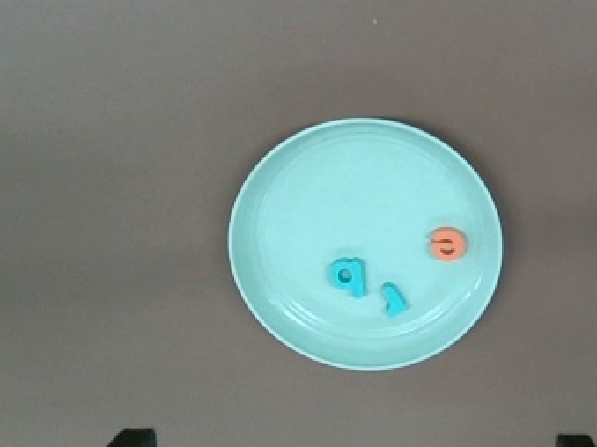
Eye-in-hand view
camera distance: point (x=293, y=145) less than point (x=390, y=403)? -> Yes
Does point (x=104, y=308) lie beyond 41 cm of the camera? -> Yes
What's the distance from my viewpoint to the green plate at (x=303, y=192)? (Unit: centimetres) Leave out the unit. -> 50.5
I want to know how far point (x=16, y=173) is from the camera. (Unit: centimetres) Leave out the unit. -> 54.5
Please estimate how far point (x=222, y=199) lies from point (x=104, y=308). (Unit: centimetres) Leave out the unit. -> 14.1
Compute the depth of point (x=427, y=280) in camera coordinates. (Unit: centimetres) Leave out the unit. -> 51.4
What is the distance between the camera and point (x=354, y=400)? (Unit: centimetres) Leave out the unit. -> 57.2
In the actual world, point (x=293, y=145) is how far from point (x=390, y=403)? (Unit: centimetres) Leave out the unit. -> 23.6
